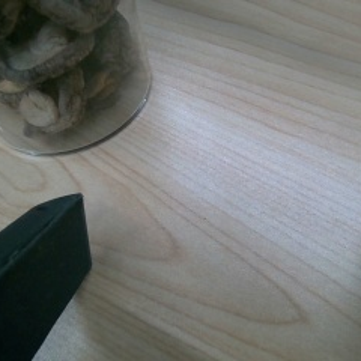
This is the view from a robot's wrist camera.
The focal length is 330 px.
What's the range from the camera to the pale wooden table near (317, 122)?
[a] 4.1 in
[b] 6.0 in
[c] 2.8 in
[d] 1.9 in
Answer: a
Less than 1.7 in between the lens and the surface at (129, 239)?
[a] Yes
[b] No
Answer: b
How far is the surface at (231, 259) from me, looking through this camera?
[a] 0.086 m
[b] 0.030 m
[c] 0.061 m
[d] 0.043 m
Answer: a
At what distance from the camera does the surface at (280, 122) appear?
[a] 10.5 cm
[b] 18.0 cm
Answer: a
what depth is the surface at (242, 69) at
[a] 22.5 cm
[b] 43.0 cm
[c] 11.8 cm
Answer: c
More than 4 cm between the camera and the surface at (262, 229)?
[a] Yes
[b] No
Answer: a
